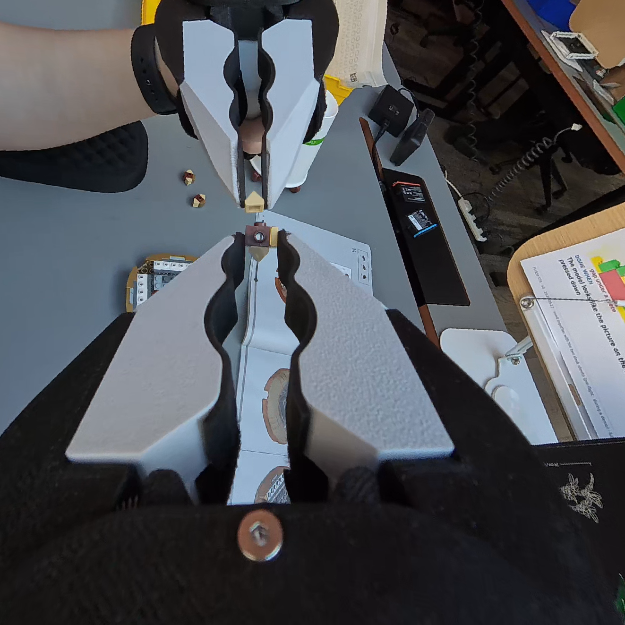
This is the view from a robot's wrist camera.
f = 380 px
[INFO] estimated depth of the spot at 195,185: 44.9 cm.
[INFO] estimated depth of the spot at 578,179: 314.4 cm.
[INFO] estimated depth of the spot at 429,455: 7.0 cm.
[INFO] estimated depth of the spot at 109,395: 7.2 cm.
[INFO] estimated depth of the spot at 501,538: 6.1 cm.
